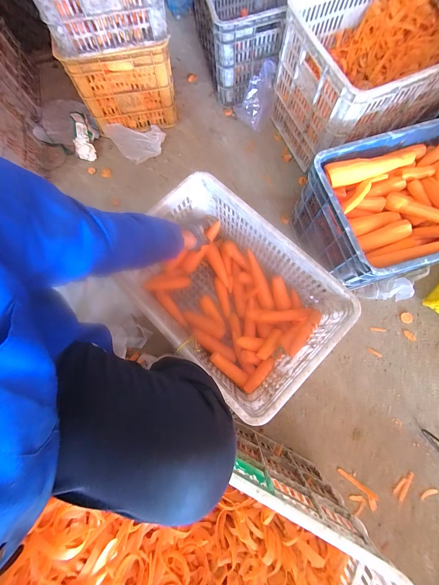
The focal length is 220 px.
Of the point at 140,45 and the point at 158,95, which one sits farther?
the point at 158,95

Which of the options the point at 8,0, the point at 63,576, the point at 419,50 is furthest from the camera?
the point at 8,0

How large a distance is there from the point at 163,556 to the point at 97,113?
1331 millimetres

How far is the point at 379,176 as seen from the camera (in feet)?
2.017

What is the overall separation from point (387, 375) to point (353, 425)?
8.03 inches

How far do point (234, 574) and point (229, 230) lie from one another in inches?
33.24

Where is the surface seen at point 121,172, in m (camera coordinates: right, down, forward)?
(-0.401, -0.491, 0.904)

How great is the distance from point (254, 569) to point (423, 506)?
591 millimetres

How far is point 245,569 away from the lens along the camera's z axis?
1.543 feet

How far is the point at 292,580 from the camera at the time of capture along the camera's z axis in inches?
17.57

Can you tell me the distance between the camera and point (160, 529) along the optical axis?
465 mm

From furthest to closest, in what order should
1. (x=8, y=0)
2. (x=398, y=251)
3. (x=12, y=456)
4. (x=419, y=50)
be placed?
(x=8, y=0) > (x=419, y=50) > (x=398, y=251) > (x=12, y=456)

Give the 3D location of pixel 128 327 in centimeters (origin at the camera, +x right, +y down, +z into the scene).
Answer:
(-31.1, 12.0, 75.5)

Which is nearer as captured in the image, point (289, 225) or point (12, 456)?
point (12, 456)

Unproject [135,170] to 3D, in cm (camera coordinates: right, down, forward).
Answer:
(-34.8, -50.4, 90.9)

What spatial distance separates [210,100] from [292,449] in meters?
1.404

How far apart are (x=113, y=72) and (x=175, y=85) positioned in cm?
34.9

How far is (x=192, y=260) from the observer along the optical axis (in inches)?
28.59

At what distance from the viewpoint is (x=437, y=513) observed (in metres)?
0.663

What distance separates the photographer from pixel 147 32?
0.665 meters

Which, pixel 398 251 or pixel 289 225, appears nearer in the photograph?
pixel 398 251

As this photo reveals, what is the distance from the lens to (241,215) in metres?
0.570

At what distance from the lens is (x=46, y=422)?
0.213m
